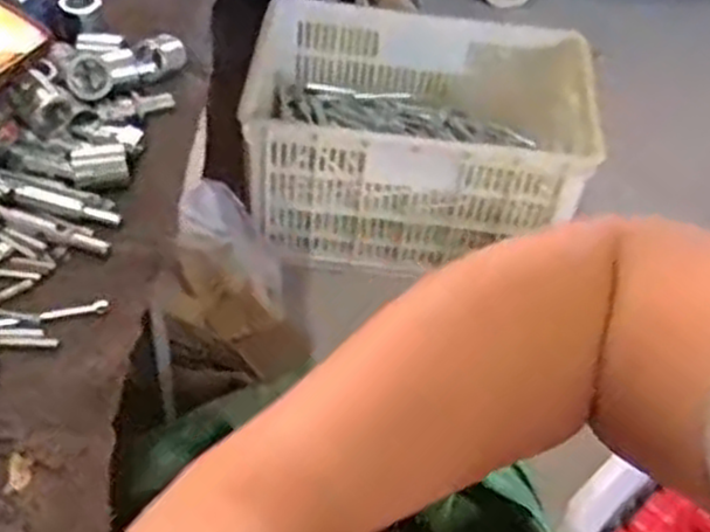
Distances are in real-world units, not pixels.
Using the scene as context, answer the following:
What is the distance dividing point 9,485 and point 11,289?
0.124 metres

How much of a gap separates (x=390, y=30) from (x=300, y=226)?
1.201 feet

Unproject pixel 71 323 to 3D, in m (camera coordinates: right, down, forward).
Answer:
(-0.157, 0.032, 0.486)

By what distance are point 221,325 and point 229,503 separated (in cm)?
106.6

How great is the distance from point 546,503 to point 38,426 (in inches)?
18.96

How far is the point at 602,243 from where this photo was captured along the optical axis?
0.343 meters

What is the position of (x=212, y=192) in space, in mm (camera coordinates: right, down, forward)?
(-205, -105, 1267)

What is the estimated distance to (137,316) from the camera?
0.494 meters

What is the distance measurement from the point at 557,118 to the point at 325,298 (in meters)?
0.478

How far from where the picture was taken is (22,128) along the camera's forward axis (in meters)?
0.565

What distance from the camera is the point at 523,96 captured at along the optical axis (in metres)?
1.438

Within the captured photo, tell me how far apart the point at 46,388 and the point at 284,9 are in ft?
3.557

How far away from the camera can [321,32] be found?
144.1 centimetres

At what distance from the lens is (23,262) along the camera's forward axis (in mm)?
509

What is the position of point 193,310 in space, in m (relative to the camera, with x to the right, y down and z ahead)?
(-0.230, 0.063, 1.256)

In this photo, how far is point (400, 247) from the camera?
131.9cm

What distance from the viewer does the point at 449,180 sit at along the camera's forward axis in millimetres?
1221

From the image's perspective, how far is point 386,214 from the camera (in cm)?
128.1
